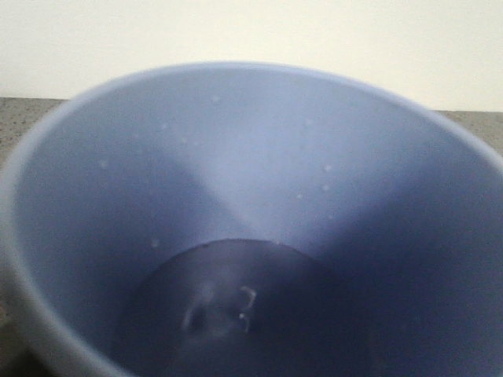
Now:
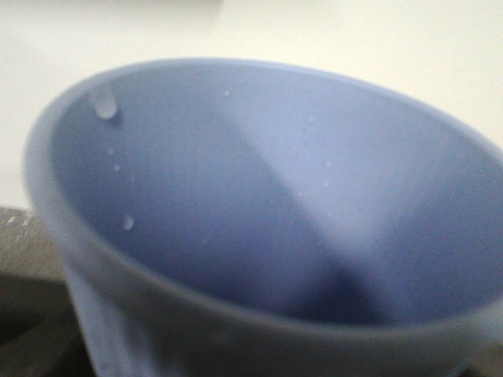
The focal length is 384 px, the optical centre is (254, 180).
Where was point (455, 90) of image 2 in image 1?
out of view
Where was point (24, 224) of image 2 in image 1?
out of view
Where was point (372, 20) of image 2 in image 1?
out of view
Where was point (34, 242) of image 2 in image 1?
out of view
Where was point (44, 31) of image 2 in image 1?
out of view
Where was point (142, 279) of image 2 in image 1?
moved
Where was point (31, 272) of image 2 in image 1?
out of view
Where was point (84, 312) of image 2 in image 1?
moved
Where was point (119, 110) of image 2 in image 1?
moved
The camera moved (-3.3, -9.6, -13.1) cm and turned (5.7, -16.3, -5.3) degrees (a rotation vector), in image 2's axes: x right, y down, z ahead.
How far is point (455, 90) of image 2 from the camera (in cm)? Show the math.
Same point in image 1: out of view, so can't triangulate
Estimated depth: about 33.0 cm
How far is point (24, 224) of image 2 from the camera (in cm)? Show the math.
Same point in image 1: out of view, so can't triangulate
Estimated depth: about 45.9 cm
